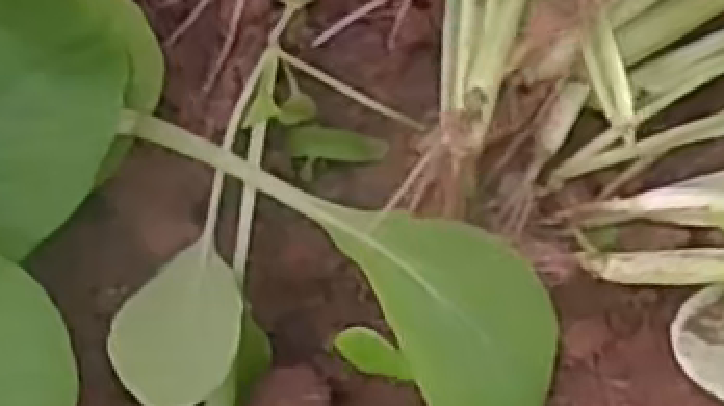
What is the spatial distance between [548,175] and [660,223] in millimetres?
41

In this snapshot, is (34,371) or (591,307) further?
(591,307)

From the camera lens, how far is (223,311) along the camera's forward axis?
0.380 metres

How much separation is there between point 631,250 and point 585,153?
3.7 centimetres

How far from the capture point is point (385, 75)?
0.425m

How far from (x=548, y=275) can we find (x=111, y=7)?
0.167 meters

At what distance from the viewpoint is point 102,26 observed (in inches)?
14.70

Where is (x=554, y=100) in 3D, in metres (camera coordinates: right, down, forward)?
(0.065, -0.034, 0.403)

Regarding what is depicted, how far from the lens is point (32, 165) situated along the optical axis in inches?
14.73

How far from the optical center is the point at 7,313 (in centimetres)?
34.2

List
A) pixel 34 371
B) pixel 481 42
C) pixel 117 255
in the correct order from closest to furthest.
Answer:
1. pixel 34 371
2. pixel 481 42
3. pixel 117 255

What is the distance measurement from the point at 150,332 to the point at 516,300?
0.120 m

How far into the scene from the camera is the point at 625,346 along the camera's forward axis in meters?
0.404

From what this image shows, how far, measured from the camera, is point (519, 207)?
0.412 metres

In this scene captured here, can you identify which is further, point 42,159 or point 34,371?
point 42,159

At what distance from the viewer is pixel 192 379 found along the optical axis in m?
0.370

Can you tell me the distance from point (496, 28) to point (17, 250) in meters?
0.168

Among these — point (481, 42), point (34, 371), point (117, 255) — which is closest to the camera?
point (34, 371)

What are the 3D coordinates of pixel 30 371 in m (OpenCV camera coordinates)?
(-0.097, 0.049, 0.336)

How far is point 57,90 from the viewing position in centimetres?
37.6

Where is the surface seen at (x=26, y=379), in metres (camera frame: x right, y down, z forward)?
(-0.098, 0.051, 0.334)

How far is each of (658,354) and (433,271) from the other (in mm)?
89
